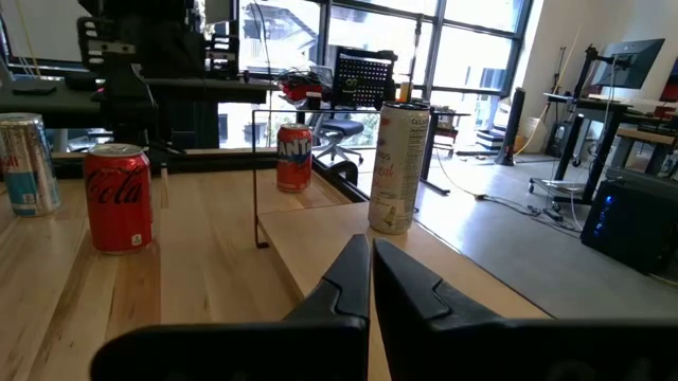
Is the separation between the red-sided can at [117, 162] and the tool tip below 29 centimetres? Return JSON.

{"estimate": false}

